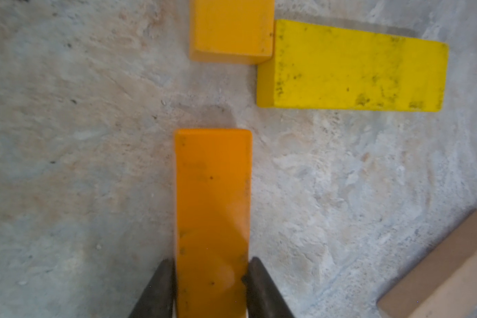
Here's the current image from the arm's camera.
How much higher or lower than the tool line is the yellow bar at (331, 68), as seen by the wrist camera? A correction of 2.7 inches up.
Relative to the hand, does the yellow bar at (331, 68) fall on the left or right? right
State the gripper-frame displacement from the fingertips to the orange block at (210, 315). 0.0 inches to the left, 0.2 inches down and 0.6 inches back in the gripper frame.
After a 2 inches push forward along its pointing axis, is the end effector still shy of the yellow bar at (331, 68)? no
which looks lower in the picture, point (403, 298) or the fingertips In the picture, point (403, 298) appears lower than the fingertips.
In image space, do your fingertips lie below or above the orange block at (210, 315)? The fingertips appear above the orange block at (210, 315) in the image.
